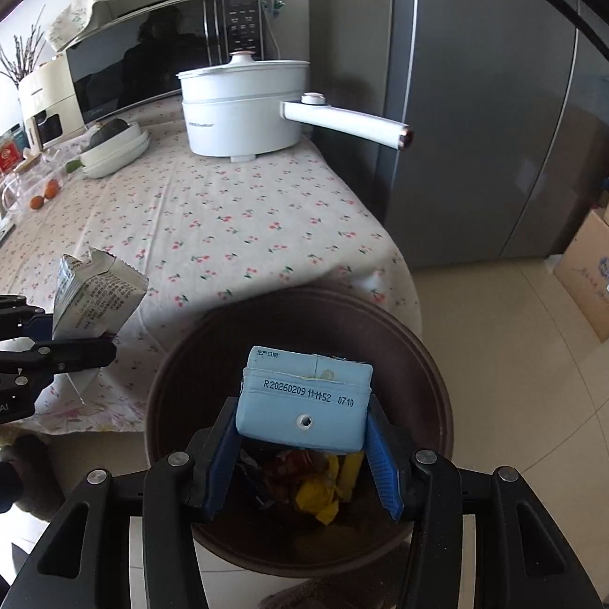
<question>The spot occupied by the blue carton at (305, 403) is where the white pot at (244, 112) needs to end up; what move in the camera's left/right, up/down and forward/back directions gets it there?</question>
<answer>right: 9.0 cm, down: 36.3 cm and back: 24.2 cm</answer>
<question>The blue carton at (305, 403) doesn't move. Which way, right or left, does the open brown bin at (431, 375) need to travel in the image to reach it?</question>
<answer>left</answer>
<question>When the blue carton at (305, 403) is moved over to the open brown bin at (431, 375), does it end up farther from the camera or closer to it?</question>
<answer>farther</answer>
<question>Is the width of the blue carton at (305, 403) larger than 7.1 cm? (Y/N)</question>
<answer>N</answer>
